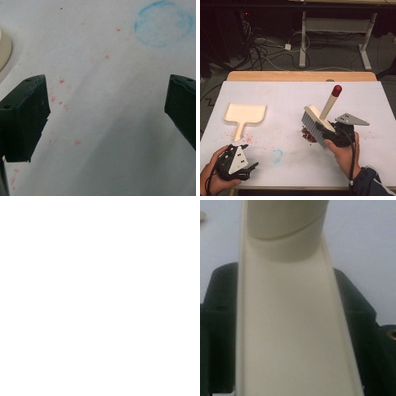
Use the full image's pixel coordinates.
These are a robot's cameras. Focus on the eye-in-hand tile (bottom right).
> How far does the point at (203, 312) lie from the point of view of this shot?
Approx. 3.1 inches.
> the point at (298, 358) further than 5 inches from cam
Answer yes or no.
No.
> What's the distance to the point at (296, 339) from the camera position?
Approx. 3.0 inches.
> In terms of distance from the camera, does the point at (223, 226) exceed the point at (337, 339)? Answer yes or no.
Yes.
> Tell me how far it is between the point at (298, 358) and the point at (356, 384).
Approx. 0.6 inches.
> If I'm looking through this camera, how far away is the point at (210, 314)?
Approx. 3.1 inches.
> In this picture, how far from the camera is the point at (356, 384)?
Approx. 2.8 inches.
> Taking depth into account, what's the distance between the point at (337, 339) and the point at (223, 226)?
Approx. 11.5 inches.
